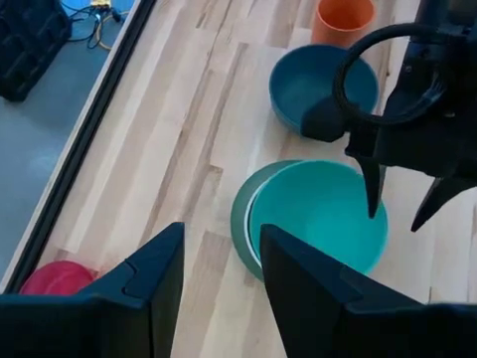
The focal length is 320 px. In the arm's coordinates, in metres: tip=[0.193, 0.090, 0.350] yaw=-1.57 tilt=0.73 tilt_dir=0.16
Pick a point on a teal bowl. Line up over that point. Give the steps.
Teal bowl: pixel (319, 215)
Spot straight below the gripper: (238, 290)
Offset right in the picture ≈ 0.112 m
Offset up in the picture ≈ 0.091 m
Picture right, in the arm's axes = (cos(yaw), sin(yaw)) = (cos(-1.57), sin(-1.57)) = (0.001, -1.000)
Picture up, in the arm's axes = (-sin(yaw), cos(yaw)) = (1.000, 0.001)
Move = offset right * picture right + offset up * picture up = 0.112 * (0.001, -1.000) + 0.091 * (1.000, 0.001) = (0.091, -0.112) m
Goal = tip + move = (0.193, 0.090) + (0.091, -0.112) = (0.284, -0.022) m
Distance to move = sqrt(0.091^2 + (-0.112)^2) = 0.144 m
Already lined up (within 0.02 m)? 0.144 >= 0.02, so no
